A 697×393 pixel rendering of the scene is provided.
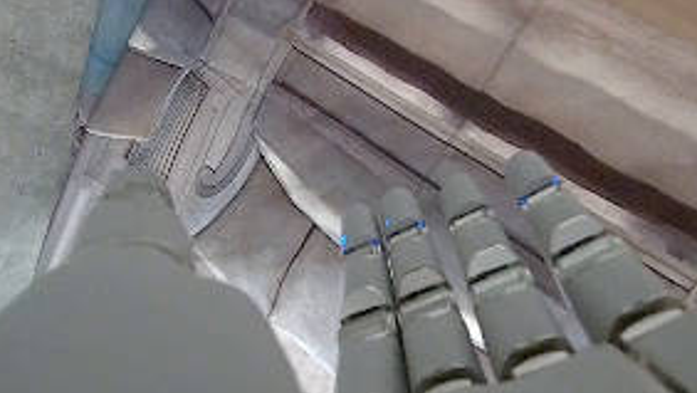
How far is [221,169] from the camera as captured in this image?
0.853 meters

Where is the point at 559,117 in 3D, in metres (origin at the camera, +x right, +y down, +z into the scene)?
(0.233, -0.077, 0.615)

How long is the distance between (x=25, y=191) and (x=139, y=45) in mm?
371

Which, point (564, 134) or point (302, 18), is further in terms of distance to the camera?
point (302, 18)

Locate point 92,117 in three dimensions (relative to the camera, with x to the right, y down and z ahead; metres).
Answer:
(-0.452, -0.123, 0.997)

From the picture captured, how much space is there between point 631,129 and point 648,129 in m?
0.016

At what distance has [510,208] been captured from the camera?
60.4cm

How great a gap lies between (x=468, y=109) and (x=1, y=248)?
96.6 cm

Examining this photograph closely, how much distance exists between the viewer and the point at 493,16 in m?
0.680

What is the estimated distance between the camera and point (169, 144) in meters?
0.931

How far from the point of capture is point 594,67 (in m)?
0.612

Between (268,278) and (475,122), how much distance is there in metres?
0.326

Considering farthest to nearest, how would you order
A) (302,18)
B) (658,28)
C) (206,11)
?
1. (206,11)
2. (302,18)
3. (658,28)

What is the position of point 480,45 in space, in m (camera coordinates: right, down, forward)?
(0.159, -0.162, 0.679)

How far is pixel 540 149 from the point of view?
0.615 metres

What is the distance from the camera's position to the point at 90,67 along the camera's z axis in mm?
1004

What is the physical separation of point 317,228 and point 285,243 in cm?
5.3

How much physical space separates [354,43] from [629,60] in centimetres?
33.8

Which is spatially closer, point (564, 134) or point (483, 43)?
point (564, 134)

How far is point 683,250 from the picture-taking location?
52.0cm

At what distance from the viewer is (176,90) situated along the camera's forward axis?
0.967 meters

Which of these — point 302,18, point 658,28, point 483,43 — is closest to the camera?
point 658,28

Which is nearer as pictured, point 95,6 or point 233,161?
point 233,161
